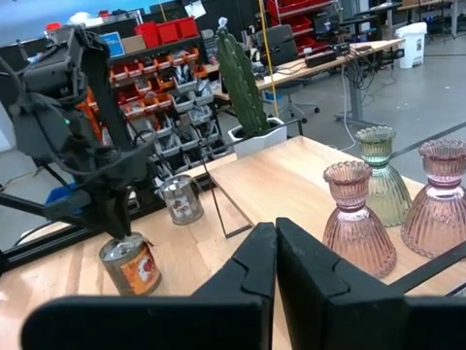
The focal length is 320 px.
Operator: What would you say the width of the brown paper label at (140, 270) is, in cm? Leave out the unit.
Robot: 4.9
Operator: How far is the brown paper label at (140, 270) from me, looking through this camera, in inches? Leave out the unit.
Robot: 20.4
